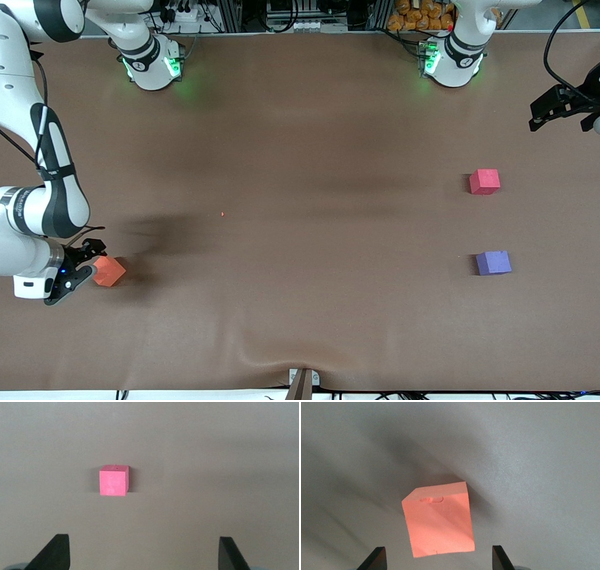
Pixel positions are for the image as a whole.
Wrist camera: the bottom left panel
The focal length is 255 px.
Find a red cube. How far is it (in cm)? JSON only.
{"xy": [114, 481], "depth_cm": 58.4}
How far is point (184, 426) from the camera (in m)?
0.618
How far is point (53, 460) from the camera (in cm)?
63.1
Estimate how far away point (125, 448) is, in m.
0.626
